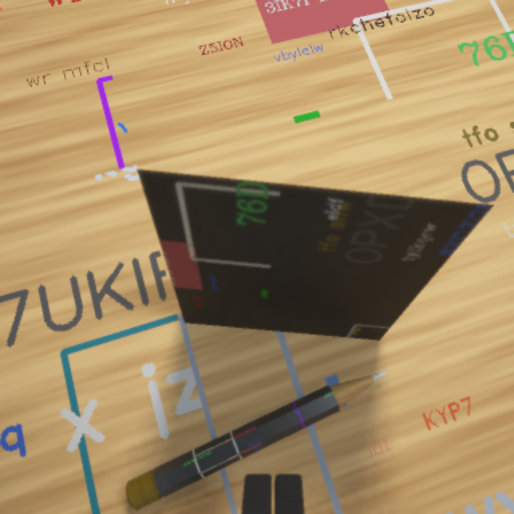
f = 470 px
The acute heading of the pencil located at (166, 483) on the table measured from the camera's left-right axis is 24°.
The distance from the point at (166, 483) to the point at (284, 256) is 9.7 cm.
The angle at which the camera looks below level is 73°.
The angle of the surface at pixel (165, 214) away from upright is 11°.
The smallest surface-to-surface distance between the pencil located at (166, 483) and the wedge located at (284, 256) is 1.4 cm.
